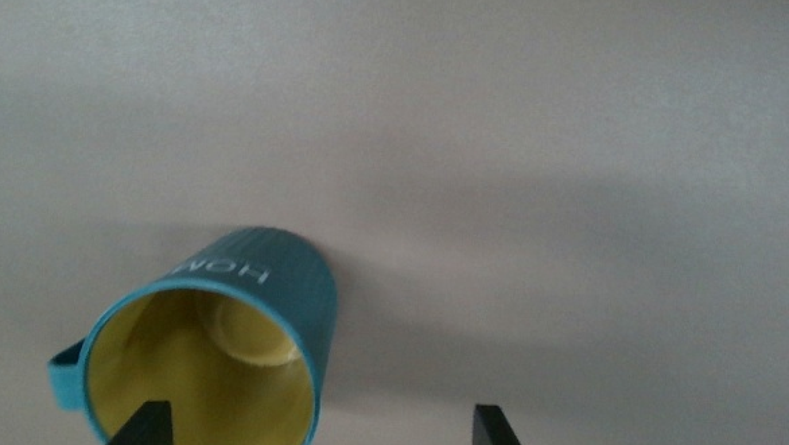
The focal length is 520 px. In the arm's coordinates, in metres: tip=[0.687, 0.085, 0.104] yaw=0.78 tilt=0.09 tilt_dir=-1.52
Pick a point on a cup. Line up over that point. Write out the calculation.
Cup: pixel (225, 337)
Spot straight below the gripper: (350, 306)
Offset right in the image: about -0.064 m
Offset up in the image: about -0.014 m
Image right, in the arm's axes = (cos(yaw), sin(yaw)) = (cos(0.78), sin(0.78)) = (0.711, 0.703)
Image up, in the arm's axes = (-sin(yaw), cos(yaw)) = (-0.703, 0.711)
Move = offset right * image right + offset up * image up = -0.064 * (0.711, 0.703) + (-0.014) * (-0.703, 0.711) = (-0.036, -0.055) m
Target = tip + move = (0.687, 0.085) + (-0.036, -0.055) = (0.651, 0.030) m
Length of the move = sqrt((-0.036)^2 + (-0.055)^2) = 0.066 m
Lined up already (within 0.02 m)? 0.066 >= 0.02, so no
